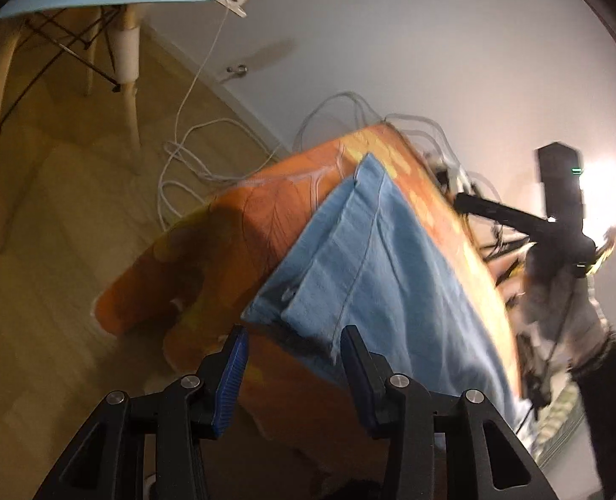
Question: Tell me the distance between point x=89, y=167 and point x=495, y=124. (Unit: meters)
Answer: 0.998

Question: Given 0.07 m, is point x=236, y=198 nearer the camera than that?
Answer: No.

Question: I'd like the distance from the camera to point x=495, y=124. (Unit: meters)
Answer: 0.499

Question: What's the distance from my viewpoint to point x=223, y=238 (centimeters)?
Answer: 15.3

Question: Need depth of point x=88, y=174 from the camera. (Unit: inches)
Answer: 15.2

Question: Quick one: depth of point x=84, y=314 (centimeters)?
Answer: 29.7

